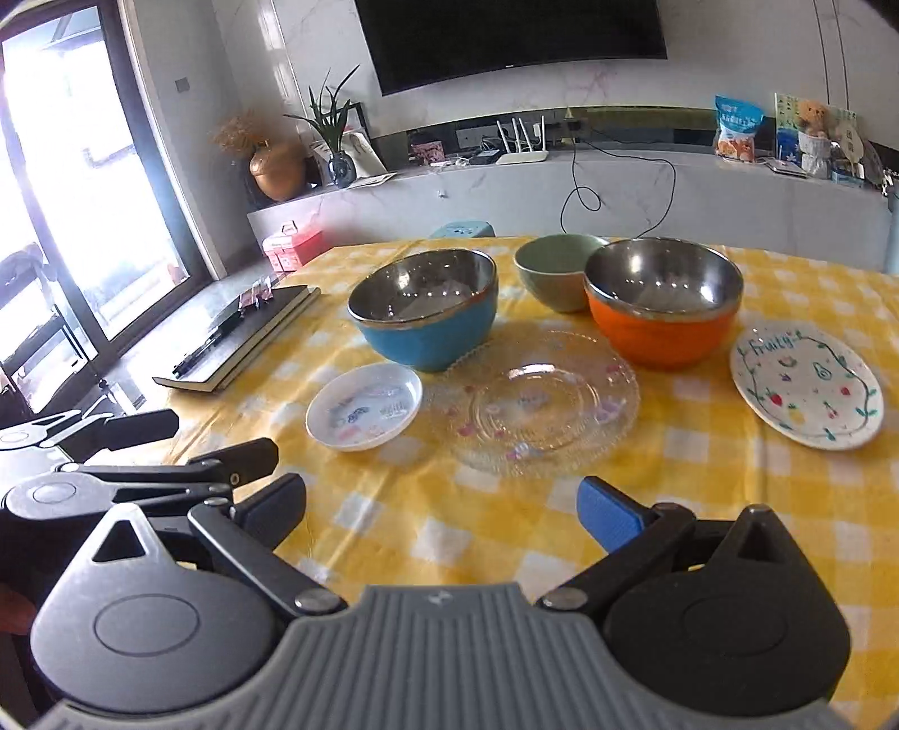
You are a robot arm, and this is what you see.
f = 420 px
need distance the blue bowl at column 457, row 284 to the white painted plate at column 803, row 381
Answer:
30.0 cm
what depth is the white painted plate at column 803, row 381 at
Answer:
22.8 cm
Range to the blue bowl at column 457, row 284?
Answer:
36.0 cm
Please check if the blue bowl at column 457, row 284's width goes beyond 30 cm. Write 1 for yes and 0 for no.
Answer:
0
